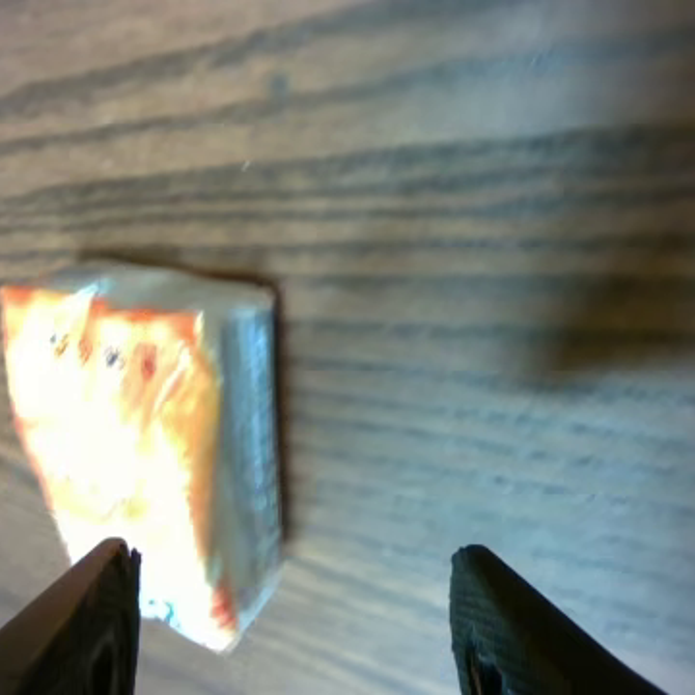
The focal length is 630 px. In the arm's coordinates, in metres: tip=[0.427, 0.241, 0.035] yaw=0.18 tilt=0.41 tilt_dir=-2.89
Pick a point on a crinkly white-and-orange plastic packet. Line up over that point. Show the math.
Crinkly white-and-orange plastic packet: pixel (138, 344)
Where the gripper would land: (389, 437)
Error right in the image ≈ -0.040 m
Error up in the image ≈ 0.025 m
Image right, in the arm's axes = (cos(yaw), sin(yaw)) = (cos(0.18), sin(0.18)) = (0.984, 0.179)
Image up, in the arm's axes = (-sin(yaw), cos(yaw)) = (-0.179, 0.984)
Move = error right × image right + error up × image up = -0.040 × (0.984, 0.179) + 0.025 × (-0.179, 0.984) = (-0.044, 0.017) m
Goal = tip + move = (0.427, 0.241) + (-0.044, 0.017) = (0.383, 0.258) m
Length of the move = √((-0.044)² + 0.017²) = 0.047 m
Lined up before the move (within 0.02 m)? 0.047 ≥ 0.02, so no
